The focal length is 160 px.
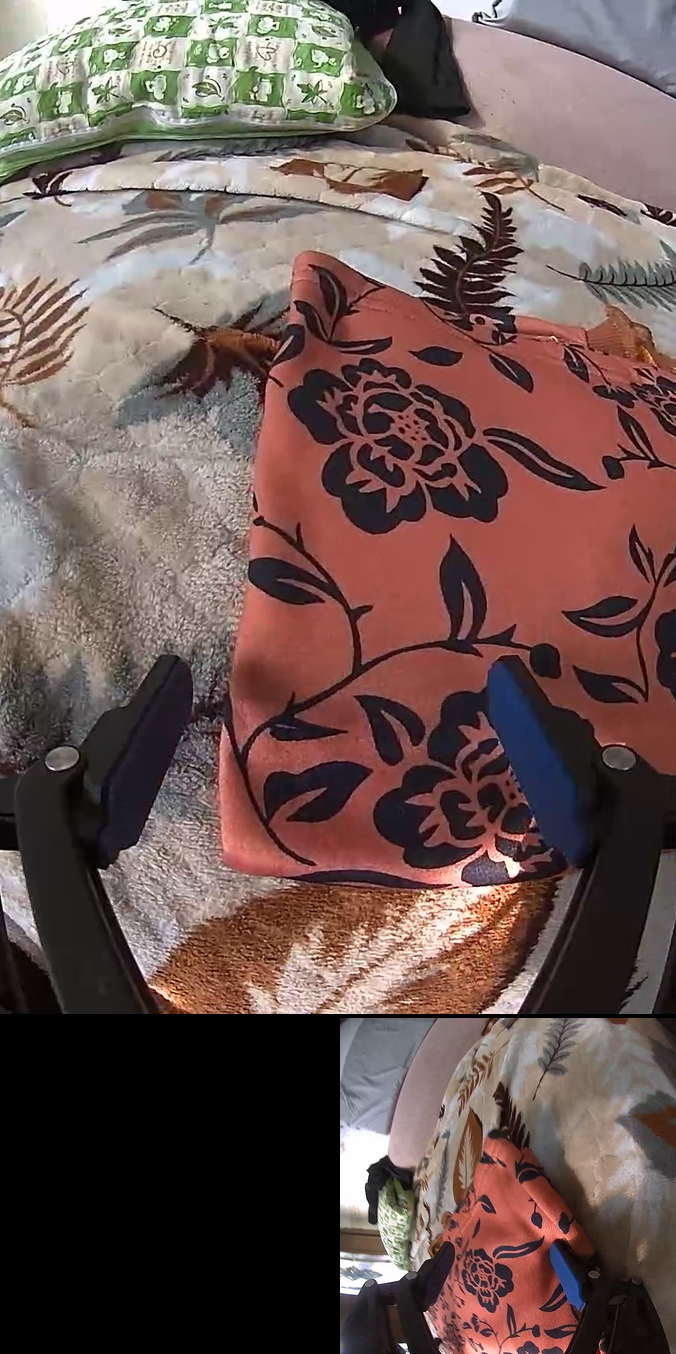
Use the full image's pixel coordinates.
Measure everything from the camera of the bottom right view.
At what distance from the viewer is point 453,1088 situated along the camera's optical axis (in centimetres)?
35.3

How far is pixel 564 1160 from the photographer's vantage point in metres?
0.115

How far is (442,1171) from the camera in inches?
14.15

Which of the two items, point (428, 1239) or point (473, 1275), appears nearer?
point (473, 1275)

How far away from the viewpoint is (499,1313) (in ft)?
0.378

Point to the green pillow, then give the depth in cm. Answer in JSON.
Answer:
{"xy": [394, 1222], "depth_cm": 51.5}

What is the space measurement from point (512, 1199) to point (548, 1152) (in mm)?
50

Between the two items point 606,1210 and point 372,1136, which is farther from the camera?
point 372,1136

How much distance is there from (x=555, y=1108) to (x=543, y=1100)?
2.1 cm

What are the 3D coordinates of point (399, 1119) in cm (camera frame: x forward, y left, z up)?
(42.5, 37.7, 24.5)

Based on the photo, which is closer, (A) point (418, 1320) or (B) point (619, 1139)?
(A) point (418, 1320)

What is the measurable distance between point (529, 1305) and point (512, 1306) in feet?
0.065

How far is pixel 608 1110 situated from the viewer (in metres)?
0.086

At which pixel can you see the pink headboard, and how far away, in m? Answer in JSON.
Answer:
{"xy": [415, 1096], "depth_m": 0.375}

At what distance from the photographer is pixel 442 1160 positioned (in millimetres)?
360

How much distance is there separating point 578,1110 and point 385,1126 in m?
0.699

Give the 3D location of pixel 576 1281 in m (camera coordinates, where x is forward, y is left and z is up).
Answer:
(0.062, -0.035, -0.046)

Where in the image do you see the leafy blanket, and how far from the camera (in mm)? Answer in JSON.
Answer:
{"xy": [601, 1121], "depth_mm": 90}

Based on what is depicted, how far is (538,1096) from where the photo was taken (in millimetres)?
144

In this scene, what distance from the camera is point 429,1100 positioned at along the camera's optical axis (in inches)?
15.21
